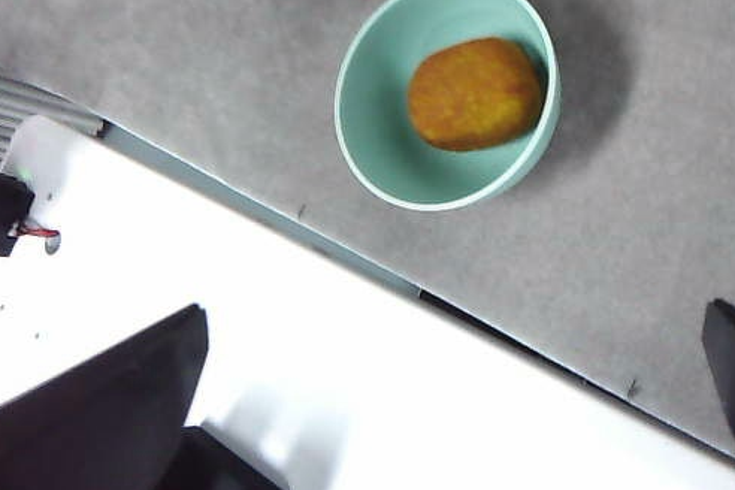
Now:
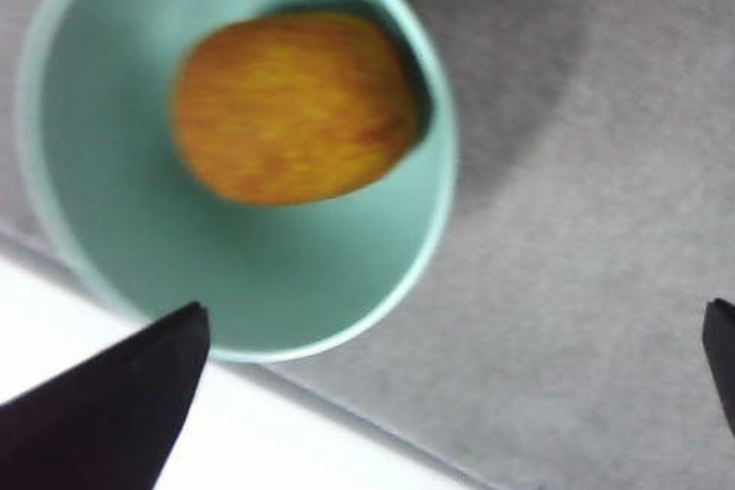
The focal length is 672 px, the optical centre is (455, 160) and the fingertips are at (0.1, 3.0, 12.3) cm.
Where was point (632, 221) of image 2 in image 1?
[684, 164]
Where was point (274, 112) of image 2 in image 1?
[462, 76]
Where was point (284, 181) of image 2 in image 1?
[463, 118]
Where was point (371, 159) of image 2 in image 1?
[513, 103]
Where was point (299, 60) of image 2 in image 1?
[479, 50]
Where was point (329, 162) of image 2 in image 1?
[489, 102]
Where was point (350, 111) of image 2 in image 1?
[502, 74]
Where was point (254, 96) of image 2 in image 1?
[453, 69]
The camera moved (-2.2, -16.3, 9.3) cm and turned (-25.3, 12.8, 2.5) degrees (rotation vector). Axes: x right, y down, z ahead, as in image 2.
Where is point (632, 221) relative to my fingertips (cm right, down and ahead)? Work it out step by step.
In image 1: (684, 164)
Lens distortion: small
Corrected for the turn = (684, 164) rotated by (25.3, -12.8, -2.5) degrees = (531, -153)
Parallax in y = -153 − 221 = -374 px
Pixels from centre = -153 − 160 = -313 px
Depth = (focal length × move down − pixels from centre × move ahead) / parallax = (672 × (-16.3) − (-313) × 9.3) / (-374) = (-10953.6 − (-2910.9)) / (-374) = -8042.7 / (-374) = 21.5 cm
Right of the camera = (x − centre x) × depth / focal length = (632 − 455) × 21.5 / 672 = 5.7 cm
Down from the camera = (y − centre y) × depth / focal length = (221 − 160) × 21.5 / 672 = 2.0 cm
Offset = (right, down, depth) − fingertips = (5.7, 2.0, 21.5) − (0.1, 3.0, 12.3) = (5.6, -1.0, 9.2) cm
Would the fingertips close on that exact spot? no
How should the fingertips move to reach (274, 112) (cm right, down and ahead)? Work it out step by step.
In image 1: (462, 76)
Lens distortion: small
Corrected for the turn = (462, 76) rotated by (25.3, -12.8, -2.5) degrees = (282, -272)
Parallax in y = -272 − 112 = -384 px
Pixels from centre = -272 − 160 = -432 px
Depth = (focal length × move down − pixels from centre × move ahead) / parallax = (672 × (-16.3) − (-432) × 9.3) / (-384) = (-10953.6 − (-4017.6)) / (-384) = -6936 / (-384) = 18.1 cm
Right of the camera = (x − centre x) × depth / focal length = (274 − 455) × 18.1 / 672 = -4.9 cm
Down from the camera = (y − centre y) × depth / focal length = (112 − 160) × 18.1 / 672 = -1.3 cm
Offset = (right, down, depth) − fingertips = (-4.9, -1.3, 18.1) − (0.1, 3.0, 12.3) = (-5.0, -4.3, 5.8) cm
Would the fingertips close on that exact spot? no
